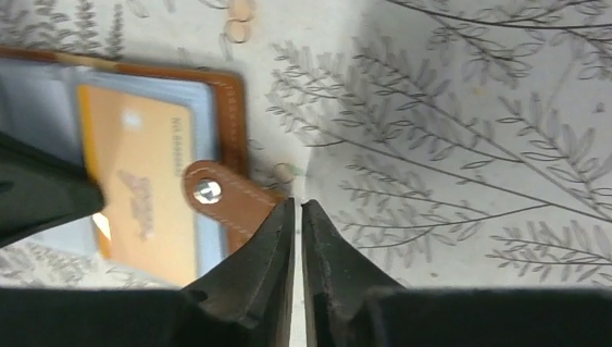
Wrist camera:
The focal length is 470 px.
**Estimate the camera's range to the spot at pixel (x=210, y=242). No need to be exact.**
The depth is 19 cm.

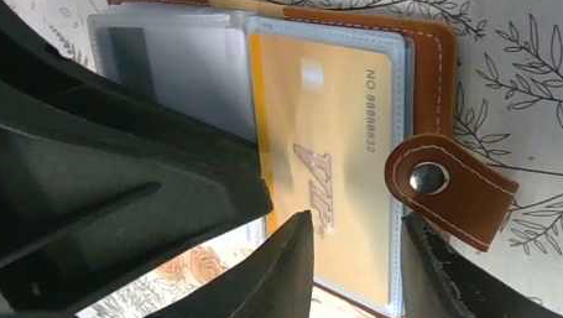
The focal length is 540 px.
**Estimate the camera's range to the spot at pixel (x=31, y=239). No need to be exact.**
The depth is 16 cm.

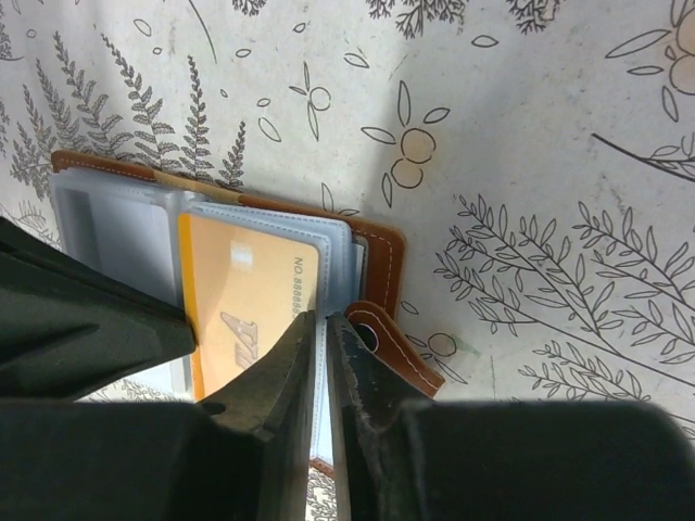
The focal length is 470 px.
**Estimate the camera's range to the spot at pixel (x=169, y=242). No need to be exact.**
The depth is 17 cm.

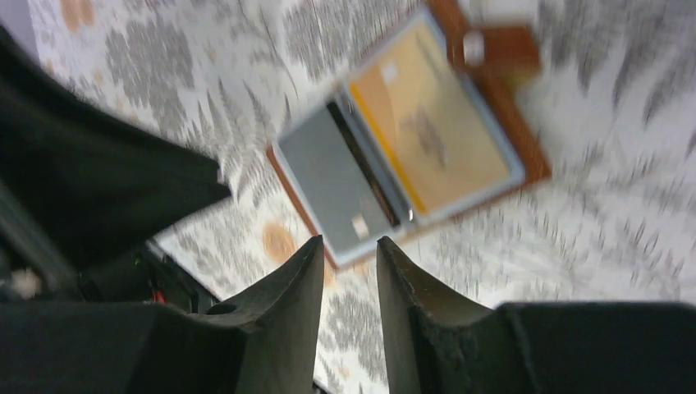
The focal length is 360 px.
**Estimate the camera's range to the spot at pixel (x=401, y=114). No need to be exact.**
The depth is 19 cm.

